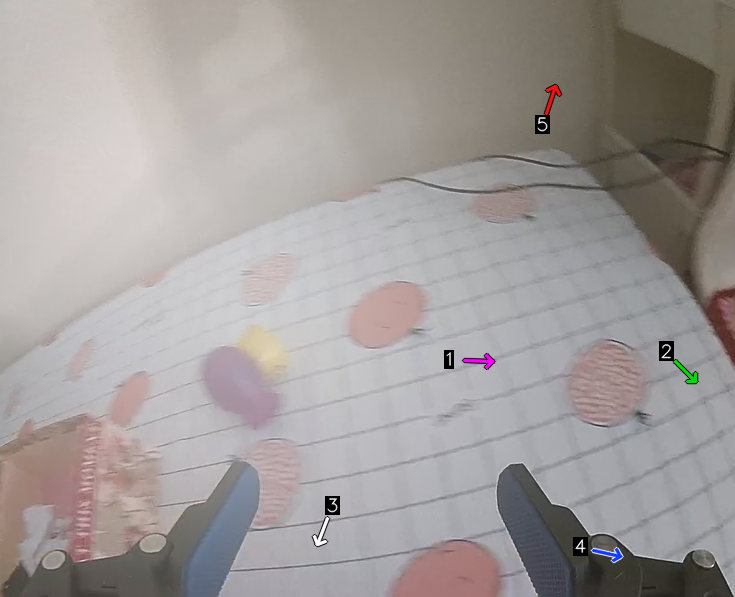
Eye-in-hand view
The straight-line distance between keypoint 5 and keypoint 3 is 55.8cm.
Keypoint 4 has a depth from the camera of 5.3cm.
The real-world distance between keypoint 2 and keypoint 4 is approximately 23.6cm.
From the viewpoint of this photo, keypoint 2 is 19.6cm away.
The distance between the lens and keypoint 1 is 25.7cm.
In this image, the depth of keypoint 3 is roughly 20.3cm.
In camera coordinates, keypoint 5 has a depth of 39.8cm.
